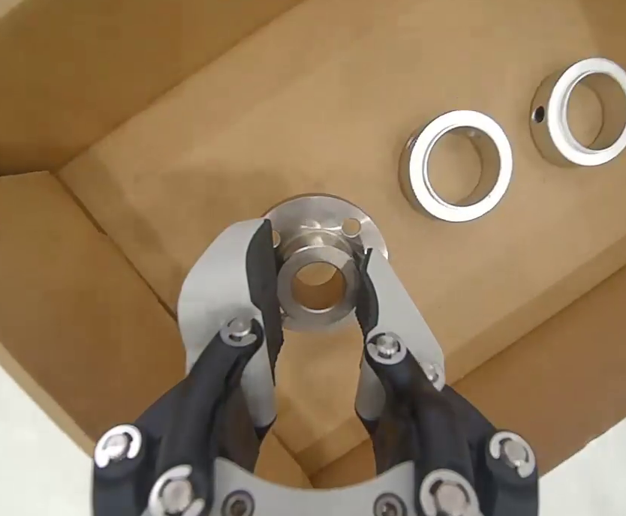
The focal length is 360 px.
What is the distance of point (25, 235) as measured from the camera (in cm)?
13.4

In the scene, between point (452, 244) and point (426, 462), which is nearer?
point (426, 462)

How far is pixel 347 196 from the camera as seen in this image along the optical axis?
173mm

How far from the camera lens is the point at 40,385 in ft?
0.36

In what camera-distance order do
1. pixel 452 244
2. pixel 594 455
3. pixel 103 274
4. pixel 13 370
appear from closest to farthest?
pixel 13 370, pixel 103 274, pixel 452 244, pixel 594 455

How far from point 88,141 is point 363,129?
12.5cm

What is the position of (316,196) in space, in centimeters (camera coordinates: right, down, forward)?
(0.1, -2.2, 12.9)

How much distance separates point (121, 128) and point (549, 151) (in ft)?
0.66

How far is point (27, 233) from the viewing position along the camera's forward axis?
0.14 m

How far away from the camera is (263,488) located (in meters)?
0.06

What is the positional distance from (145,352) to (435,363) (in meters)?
0.12

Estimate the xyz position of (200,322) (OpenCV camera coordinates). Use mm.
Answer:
(-28, 16, 90)

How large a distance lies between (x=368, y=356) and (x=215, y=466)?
42 mm

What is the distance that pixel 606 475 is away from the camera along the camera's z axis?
22.5 cm

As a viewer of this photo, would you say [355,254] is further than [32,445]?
No

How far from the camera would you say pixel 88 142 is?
157mm

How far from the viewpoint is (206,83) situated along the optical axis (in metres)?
0.16

